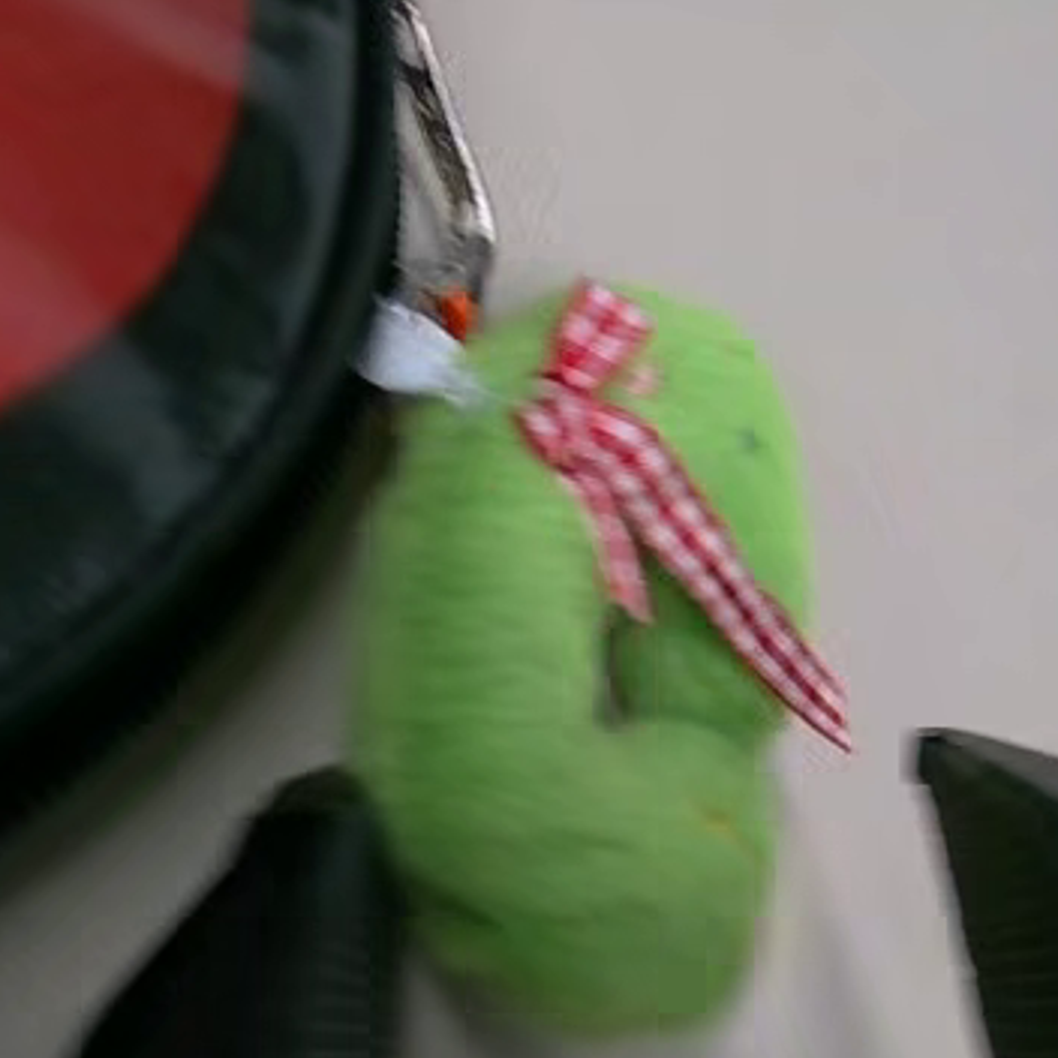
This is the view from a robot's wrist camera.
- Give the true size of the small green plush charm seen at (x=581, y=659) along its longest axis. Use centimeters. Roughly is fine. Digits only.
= 7
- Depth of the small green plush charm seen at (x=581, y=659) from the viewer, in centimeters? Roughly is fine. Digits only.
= 9
